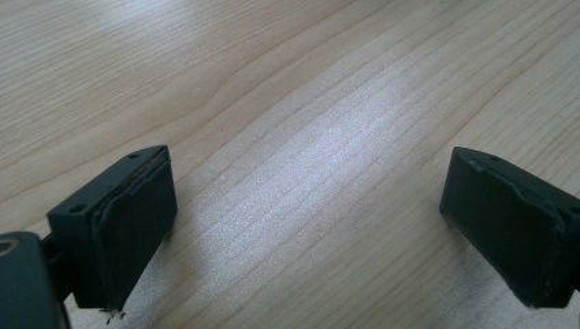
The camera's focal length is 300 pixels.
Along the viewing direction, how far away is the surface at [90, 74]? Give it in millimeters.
120

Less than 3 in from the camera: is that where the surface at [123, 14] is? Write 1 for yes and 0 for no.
0

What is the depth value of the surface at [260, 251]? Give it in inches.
3.7

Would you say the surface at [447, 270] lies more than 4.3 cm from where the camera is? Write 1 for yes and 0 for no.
1

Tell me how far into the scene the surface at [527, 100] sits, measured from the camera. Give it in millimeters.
119

